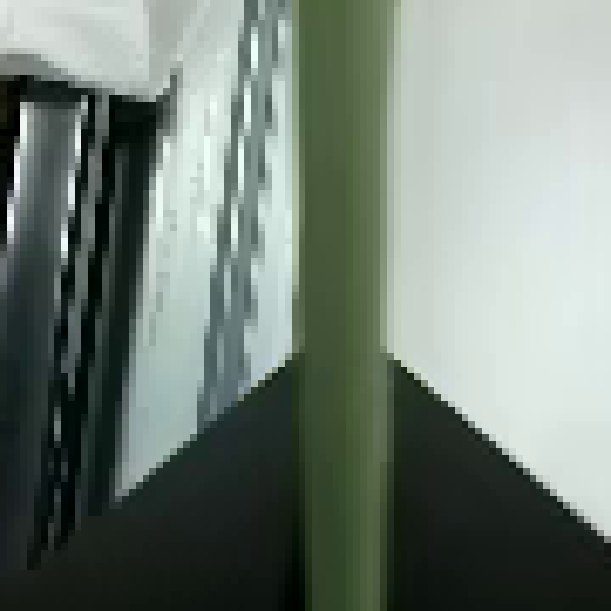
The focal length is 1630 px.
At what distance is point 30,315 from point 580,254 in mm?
114

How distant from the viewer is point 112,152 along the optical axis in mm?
296

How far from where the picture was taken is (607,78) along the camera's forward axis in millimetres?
336

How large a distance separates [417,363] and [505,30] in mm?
70

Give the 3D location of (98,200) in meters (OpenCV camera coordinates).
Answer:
(-0.038, -0.019, 0.295)

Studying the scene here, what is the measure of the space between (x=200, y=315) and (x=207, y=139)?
33 mm

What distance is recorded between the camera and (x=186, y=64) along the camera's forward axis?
299 millimetres

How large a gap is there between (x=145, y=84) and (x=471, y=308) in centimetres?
8.3

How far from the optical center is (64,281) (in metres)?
0.294

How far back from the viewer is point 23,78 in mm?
289

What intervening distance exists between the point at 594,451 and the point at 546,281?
36 millimetres

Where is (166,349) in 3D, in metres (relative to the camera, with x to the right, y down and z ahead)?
(-0.025, 0.008, 0.300)

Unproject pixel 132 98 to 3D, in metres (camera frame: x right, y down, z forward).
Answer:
(-0.032, -0.038, 0.297)

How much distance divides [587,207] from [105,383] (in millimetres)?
107

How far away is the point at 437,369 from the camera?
321mm

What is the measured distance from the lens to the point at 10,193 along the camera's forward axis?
0.951 feet

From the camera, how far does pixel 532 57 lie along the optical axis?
0.329 meters

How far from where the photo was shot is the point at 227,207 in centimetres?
30.4
